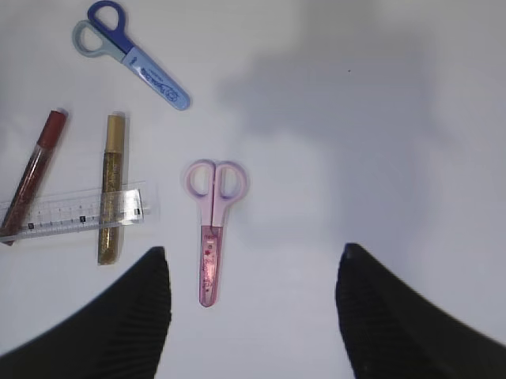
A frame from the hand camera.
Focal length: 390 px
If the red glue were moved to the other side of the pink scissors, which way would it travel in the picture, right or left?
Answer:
Right
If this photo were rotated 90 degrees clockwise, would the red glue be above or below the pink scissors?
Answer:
Above
